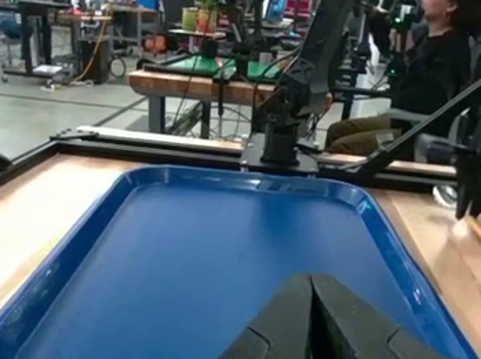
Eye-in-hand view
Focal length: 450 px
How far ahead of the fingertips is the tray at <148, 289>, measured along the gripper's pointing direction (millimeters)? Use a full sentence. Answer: Counting only the direction the gripper points, the tray at <148, 289> is ahead of the jaw tips by 256 millimeters.
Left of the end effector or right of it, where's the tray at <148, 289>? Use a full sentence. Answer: Measured against the claw, the tray at <148, 289> lies left.
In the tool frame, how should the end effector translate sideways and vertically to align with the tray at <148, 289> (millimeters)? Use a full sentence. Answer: The alignment correction needed for the tray at <148, 289> in the end effector's frame is 122 millimeters to the left and 144 millimeters down.
